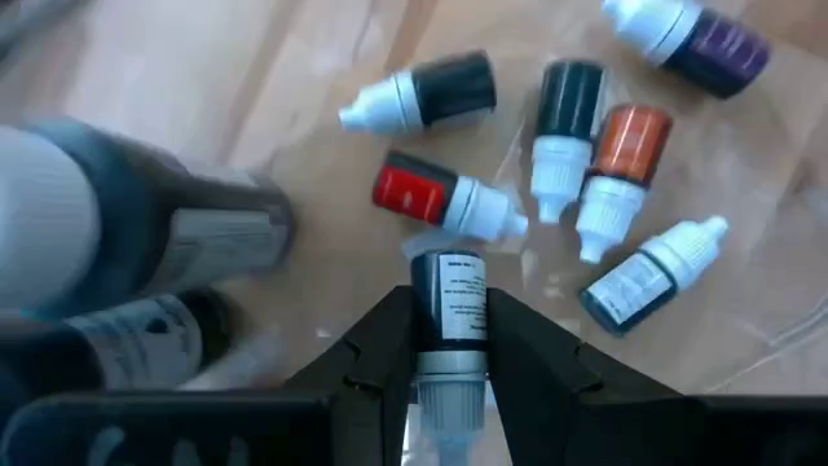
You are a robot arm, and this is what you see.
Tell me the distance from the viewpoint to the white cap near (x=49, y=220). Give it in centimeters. 5.9 cm
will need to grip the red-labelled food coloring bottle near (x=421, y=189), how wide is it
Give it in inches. 0.6 in
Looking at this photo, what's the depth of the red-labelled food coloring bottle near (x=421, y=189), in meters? 0.120 m
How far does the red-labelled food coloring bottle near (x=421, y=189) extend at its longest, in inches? 2.0 in
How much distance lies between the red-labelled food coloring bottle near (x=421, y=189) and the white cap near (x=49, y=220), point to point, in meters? 0.082 m
